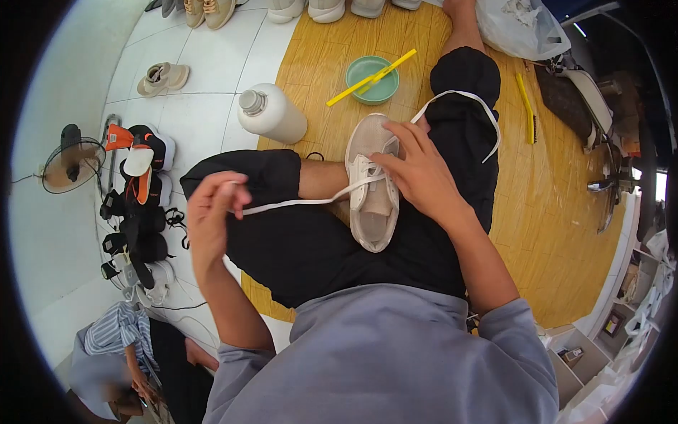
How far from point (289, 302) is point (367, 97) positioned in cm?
46.1

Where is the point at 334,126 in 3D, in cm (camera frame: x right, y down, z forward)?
(-1.1, -19.2, 47.3)

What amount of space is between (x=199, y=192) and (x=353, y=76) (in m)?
0.378

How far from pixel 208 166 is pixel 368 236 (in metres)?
0.347

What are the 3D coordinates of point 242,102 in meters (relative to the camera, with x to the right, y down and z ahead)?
(-0.132, -0.147, 0.252)

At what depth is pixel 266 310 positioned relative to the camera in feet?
1.866

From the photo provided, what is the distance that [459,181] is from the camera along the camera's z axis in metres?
0.344

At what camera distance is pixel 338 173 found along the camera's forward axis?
0.425 meters

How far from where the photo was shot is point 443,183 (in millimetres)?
283

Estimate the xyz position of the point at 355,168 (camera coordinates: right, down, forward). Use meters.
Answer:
(0.028, -0.076, 0.381)

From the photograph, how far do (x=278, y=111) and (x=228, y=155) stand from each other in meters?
0.142

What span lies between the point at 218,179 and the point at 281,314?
46.7cm

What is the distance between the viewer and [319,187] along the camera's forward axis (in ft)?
1.347

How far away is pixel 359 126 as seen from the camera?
14.93 inches

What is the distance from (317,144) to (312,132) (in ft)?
0.099

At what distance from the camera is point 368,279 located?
1.204 ft

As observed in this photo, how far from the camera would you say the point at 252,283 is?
56.3 centimetres

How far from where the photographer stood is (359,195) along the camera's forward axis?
34.9cm
